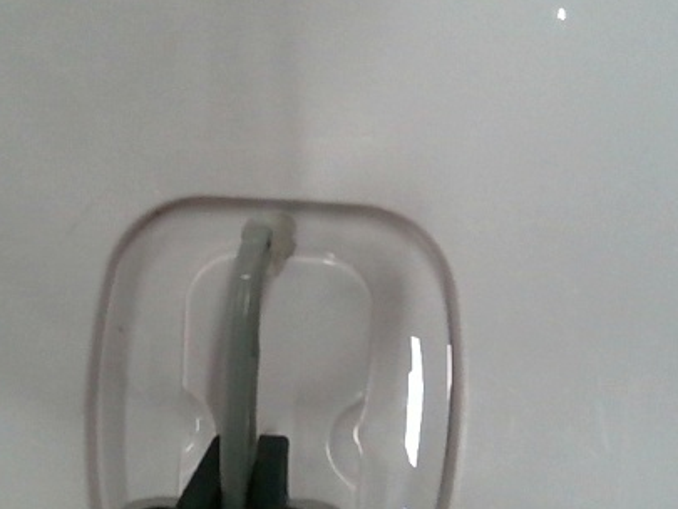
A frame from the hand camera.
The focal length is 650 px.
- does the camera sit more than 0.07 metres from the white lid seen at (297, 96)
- yes
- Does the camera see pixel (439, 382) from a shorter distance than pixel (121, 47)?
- no
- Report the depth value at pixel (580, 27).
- Somewhere near 0.159 metres.
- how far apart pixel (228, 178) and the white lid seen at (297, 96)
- I get 0.027 metres.
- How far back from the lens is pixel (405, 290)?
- The camera is 0.173 metres from pixel (405, 290).
